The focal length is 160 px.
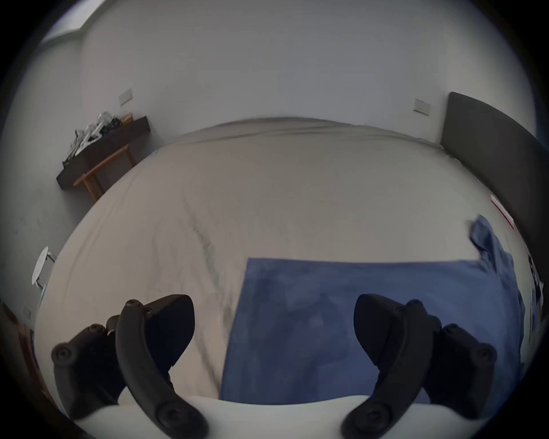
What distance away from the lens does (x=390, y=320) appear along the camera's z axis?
5.3cm

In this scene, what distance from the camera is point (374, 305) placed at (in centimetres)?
6.9
